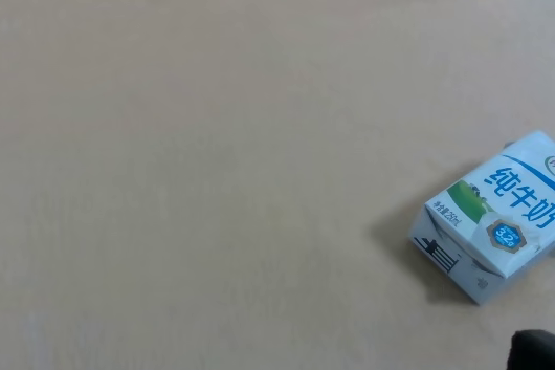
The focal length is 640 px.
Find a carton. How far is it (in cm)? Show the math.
Location: (497, 232)
Edges: (470, 173), (533, 264)
Apparent span = √((533 − 470)² + (264 − 173)²) = 111 px
Physical span ≈ 6.6 cm
Distance from the camera = focal length × physical span ÷ apparent span = 640 × 6.6 ÷ 111 = 38.1 cm
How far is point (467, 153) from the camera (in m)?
0.464
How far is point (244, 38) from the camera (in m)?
0.532
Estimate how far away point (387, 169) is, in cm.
45.6
